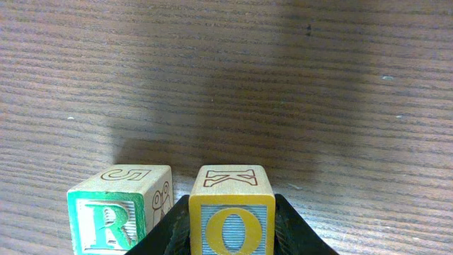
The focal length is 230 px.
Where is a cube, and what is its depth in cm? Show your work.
Position in the image: (231, 200)
Edges: (189, 210), (274, 210)
Size in the image = 274 − 189 = 85 px
Actual size ≈ 2.9 cm
Depth = focal length × actual size ÷ size in the image = 230 × 2.9 ÷ 85 = 7.8 cm
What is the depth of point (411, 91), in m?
0.096
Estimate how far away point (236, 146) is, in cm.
10.6
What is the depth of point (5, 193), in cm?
12.2
